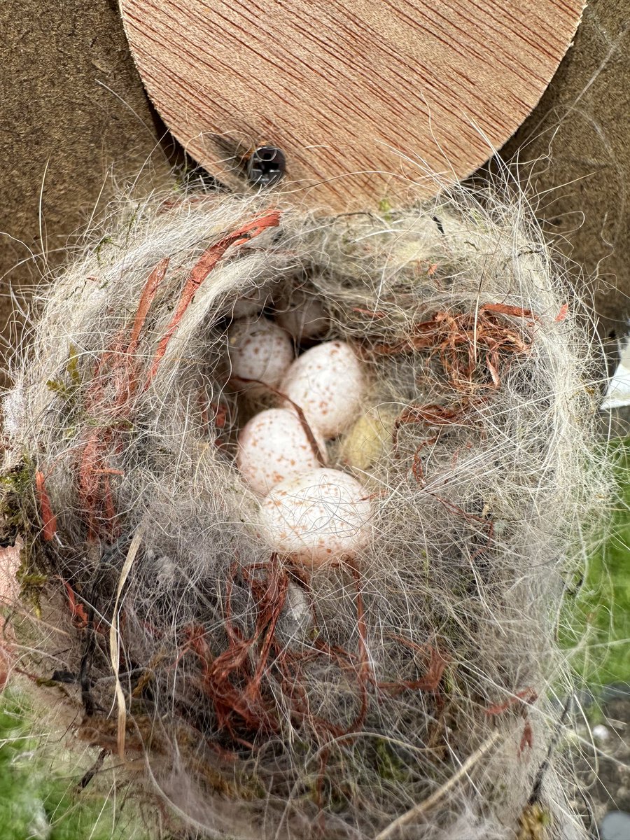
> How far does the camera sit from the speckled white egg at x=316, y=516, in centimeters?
About 14.4 centimeters.
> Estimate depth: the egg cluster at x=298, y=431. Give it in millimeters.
The egg cluster at x=298, y=431 sits about 157 millimeters away.
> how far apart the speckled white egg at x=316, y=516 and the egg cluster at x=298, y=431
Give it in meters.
They're about 0.017 meters apart.
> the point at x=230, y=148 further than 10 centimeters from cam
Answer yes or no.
Yes.
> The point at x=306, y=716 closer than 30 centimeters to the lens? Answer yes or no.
Yes.
